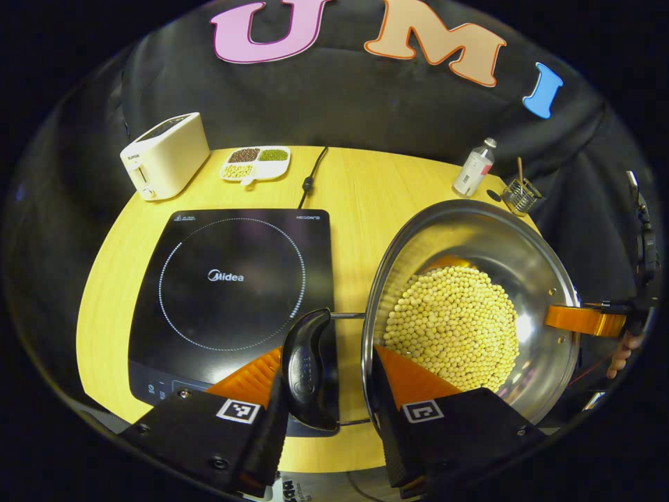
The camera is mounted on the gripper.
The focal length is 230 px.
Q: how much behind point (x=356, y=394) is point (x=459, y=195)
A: Approx. 10.6 inches.
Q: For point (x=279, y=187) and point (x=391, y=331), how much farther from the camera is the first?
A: Approx. 9.7 inches.
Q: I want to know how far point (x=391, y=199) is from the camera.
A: Approx. 17.3 inches.
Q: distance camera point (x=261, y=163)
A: Approx. 17.9 inches.
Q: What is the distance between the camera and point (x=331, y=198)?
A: Approx. 16.5 inches.
